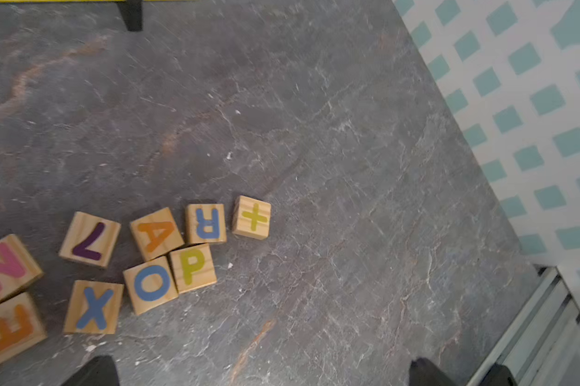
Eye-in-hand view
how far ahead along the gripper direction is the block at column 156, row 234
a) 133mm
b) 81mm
a)
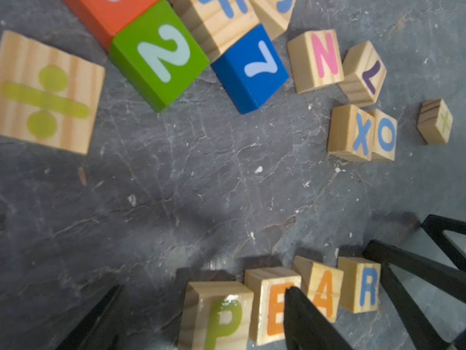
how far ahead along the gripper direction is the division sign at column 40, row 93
14mm
